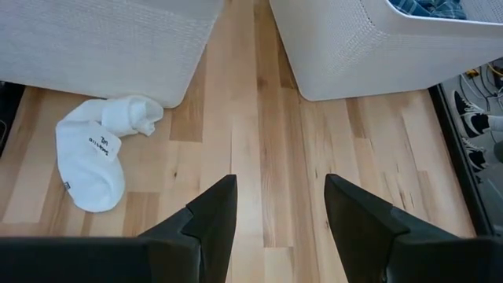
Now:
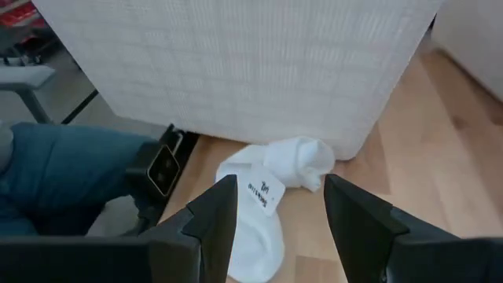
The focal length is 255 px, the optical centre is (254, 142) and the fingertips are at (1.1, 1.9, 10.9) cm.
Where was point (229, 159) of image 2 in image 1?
[66, 117]
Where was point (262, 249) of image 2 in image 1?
[108, 187]
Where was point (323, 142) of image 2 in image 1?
[151, 100]
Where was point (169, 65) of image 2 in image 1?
out of view
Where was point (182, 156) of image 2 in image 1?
[8, 109]
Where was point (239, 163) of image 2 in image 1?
[77, 121]
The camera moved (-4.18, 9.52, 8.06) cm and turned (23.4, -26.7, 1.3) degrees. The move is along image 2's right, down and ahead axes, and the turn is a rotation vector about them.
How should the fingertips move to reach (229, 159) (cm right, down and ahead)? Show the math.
In image 1: (66, 117)
Lens distortion: small
Without the rotation = (66, 117) rotated by (-23.4, 26.7, -1.3) degrees = (208, 223)
Parallax in y = 223 − 159 = 64 px
Pixels from centre = 223 − 142 = 81 px
Depth = (focal length × move down − pixels from centre × move ahead) / parallax = (255 × 9.52 − 81 × 8.06) / 64 = (2427.6 − 652.86) / 64 = 1774.74 / 64 = 27.7 cm
Right of the camera = (x − centre x) × depth / focal length = (229 − 254) × 27.7 / 255 = -2.7 cm
Down from the camera = (y − centre y) × depth / focal length = (159 − 142) × 27.7 / 255 = 1.8 cm
From the fingertips = (right, down, depth) − fingertips = (-2.7, 1.8, 27.7) − (1.1, 1.9, 10.9) = (-3.8, -0.1, 16.8) cm
If I closed now, would that point be between the fingertips? no
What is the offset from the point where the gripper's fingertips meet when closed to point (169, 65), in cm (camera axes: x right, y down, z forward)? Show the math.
In image 1: out of view, so can't triangulate
Depth by eye ≈ 24.5 cm
Right of the camera = (x − centre x) × depth / focal length = (169 − 254) × 24.5 / 255 = -8.2 cm
Down from the camera = (y − centre y) × depth / focal length = (65 − 142) × 24.5 / 255 = -7.4 cm
From the fingertips = (right, down, depth) − fingertips = (-8.2, -7.4, 24.5) − (1.1, 1.9, 10.9) = (-9.3, -9.3, 13.6) cm
If I closed now, would that point be between the fingertips? no
